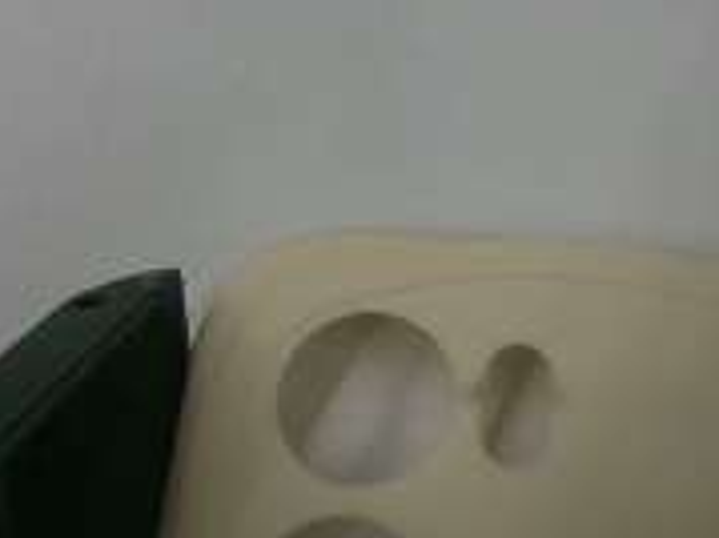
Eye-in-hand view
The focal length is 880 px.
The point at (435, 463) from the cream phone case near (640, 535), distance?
0.8 inches

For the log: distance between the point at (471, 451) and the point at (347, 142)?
2.0 inches

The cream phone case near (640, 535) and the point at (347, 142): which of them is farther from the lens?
The point at (347, 142)

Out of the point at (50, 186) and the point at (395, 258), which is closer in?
The point at (395, 258)

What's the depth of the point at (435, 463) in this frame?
3.3 inches

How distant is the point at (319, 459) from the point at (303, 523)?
0.3 inches

